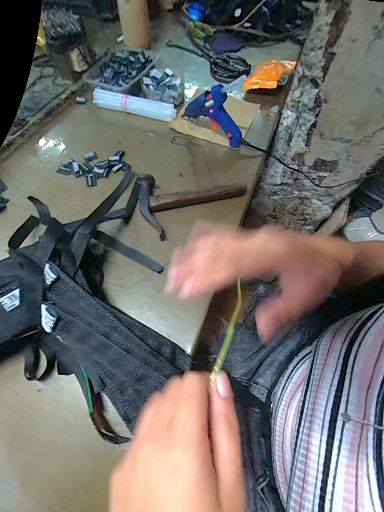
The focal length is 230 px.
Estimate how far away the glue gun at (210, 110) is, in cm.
44.1
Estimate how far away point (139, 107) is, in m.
0.490
